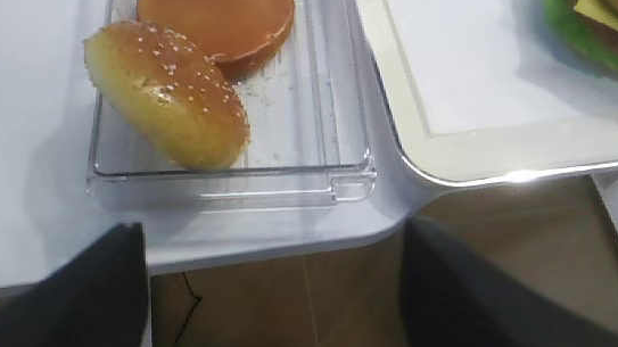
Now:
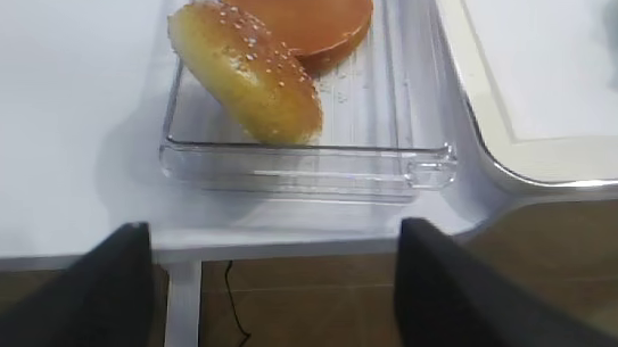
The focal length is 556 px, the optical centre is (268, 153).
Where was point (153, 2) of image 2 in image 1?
[68, 4]
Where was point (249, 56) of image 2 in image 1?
[170, 86]
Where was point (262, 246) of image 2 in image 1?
[198, 259]
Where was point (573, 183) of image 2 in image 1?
[480, 181]
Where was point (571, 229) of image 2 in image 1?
hidden
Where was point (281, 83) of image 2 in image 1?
[205, 109]
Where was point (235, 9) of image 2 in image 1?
[153, 30]
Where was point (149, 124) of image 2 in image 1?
[75, 140]
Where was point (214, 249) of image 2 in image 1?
[151, 266]
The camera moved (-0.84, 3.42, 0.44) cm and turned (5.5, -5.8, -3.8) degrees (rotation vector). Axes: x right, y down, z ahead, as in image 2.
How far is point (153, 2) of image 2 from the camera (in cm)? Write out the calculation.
In image 1: (68, 4)
Lens distortion: small
With the camera's turn undone = (68, 4) rotated by (-5.5, 5.8, 3.8) degrees = (141, 53)
Shift in y = 53 - 2 = 51 px
Pixels from centre = 53 - 153 = -100 px
Depth = (focal length * move down - pixels from centre * move ahead) / shift = (556 * 3.42 - (-100) * 0.44) / 51 = (1901.52 - (-44)) / 51 = 1945.52 / 51 = 38.1 cm
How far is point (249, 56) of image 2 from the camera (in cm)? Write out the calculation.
In image 1: (170, 86)
Lens distortion: small
With the camera's turn undone = (170, 86) rotated by (-5.5, 5.8, 3.8) degrees = (231, 136)
Shift in y = 136 - 56 = 80 px
Pixels from centre = 136 - 153 = -17 px
Depth = (focal length * move down - pixels from centre * move ahead) / shift = (556 * 3.42 - (-17) * 0.44) / 80 = (1901.52 - (-7.48)) / 80 = 1909 / 80 = 23.9 cm
